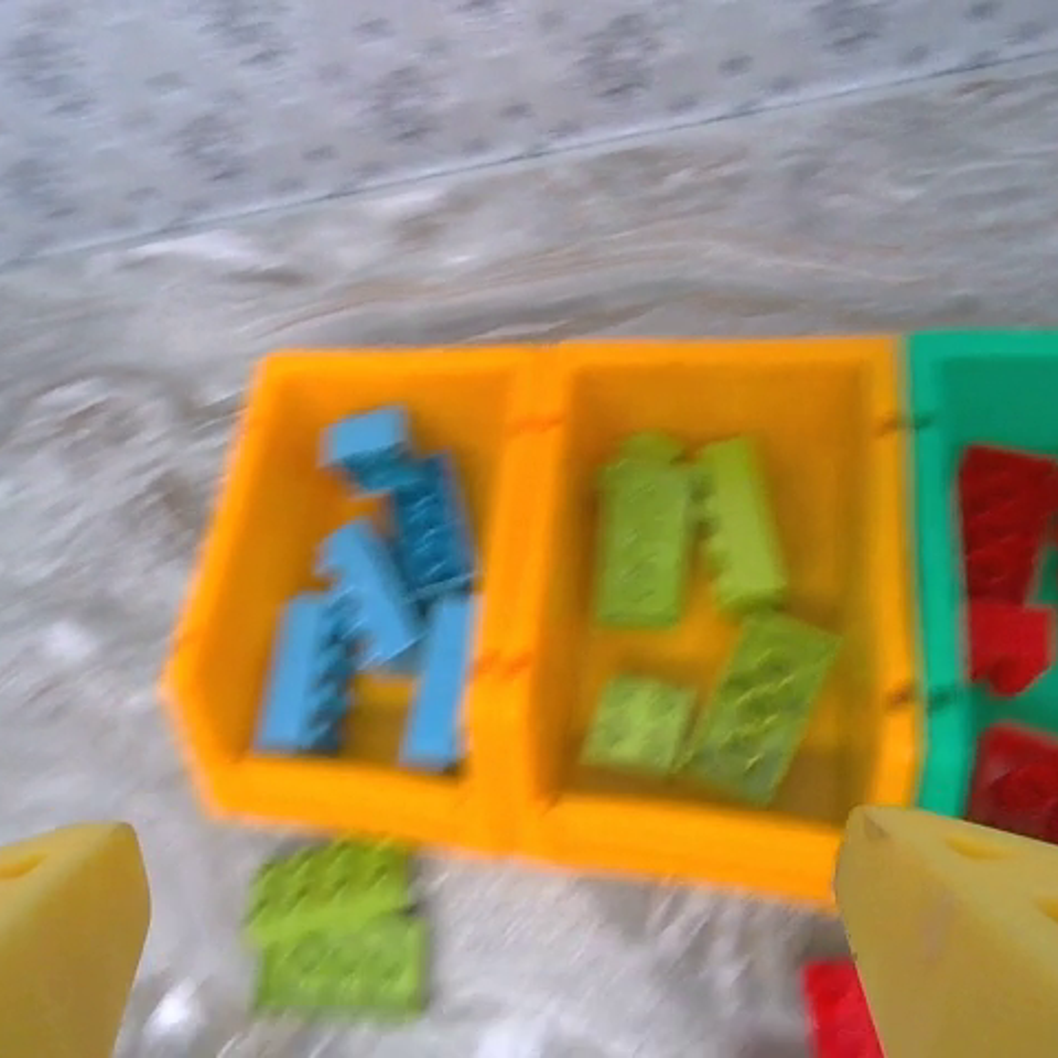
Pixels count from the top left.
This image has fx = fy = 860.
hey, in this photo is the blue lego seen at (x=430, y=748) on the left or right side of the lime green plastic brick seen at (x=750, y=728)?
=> left
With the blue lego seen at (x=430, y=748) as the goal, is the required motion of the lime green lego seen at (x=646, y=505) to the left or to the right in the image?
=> left
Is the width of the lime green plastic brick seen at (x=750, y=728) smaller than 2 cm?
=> No.
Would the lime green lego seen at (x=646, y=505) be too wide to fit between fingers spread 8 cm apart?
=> No.
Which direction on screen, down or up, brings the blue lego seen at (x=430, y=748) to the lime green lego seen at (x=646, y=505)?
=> up
